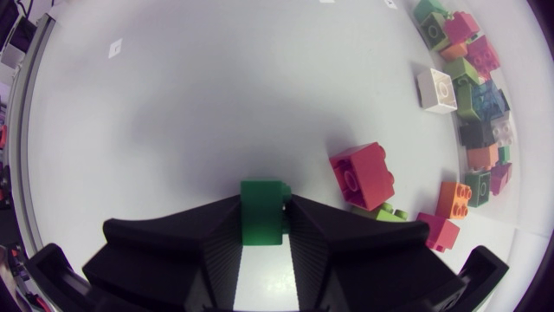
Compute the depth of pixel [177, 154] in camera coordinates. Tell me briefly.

11.8 cm, roughly.

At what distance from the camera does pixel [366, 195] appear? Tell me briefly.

About 8.9 cm.

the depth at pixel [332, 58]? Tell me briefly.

12.9 cm.

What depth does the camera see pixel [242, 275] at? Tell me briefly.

11.1 cm.

